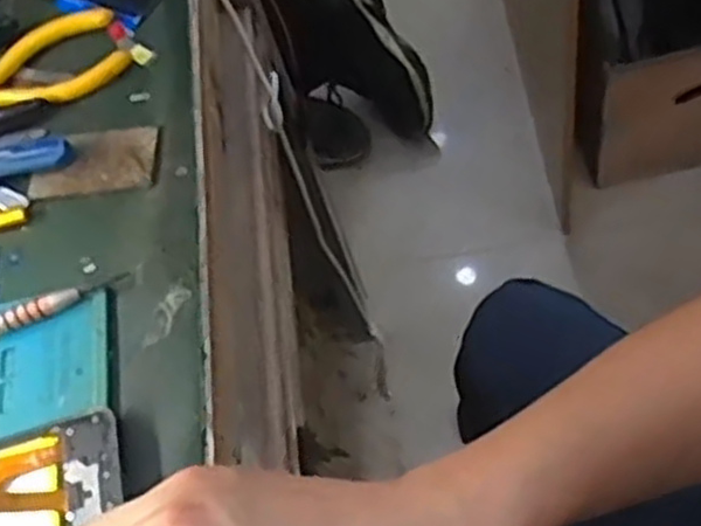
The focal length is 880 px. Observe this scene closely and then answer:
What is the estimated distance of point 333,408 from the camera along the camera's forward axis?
1191 mm

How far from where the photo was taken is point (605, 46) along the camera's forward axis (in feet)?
3.43

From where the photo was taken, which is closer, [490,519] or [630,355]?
[490,519]

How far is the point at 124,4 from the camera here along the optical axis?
0.51 metres

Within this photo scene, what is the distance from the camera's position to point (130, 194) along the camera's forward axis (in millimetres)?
437

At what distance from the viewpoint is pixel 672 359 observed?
0.33 meters

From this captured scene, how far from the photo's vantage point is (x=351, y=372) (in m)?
1.22

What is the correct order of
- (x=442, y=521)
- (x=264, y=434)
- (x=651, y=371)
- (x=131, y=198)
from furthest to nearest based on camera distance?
(x=264, y=434)
(x=131, y=198)
(x=651, y=371)
(x=442, y=521)

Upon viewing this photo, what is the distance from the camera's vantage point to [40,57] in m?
0.50

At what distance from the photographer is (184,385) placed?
1.258ft

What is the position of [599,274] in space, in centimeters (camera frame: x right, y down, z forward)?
(38.6, 1.7, 131.7)

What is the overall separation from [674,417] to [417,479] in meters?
0.10

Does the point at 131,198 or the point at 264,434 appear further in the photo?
the point at 264,434

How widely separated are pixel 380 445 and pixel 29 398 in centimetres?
85.0

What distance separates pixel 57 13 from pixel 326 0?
86.7cm

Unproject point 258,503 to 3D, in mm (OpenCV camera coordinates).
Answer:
(-28, 77, 285)

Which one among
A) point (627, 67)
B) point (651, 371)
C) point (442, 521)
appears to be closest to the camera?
point (442, 521)

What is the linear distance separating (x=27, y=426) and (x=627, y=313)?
1.06m

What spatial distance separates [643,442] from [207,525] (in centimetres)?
15.8

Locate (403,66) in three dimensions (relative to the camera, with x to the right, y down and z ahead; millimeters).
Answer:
(86, -308, 1373)

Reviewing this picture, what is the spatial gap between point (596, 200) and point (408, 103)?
0.33 meters

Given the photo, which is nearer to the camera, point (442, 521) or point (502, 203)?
point (442, 521)

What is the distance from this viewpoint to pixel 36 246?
0.43 metres
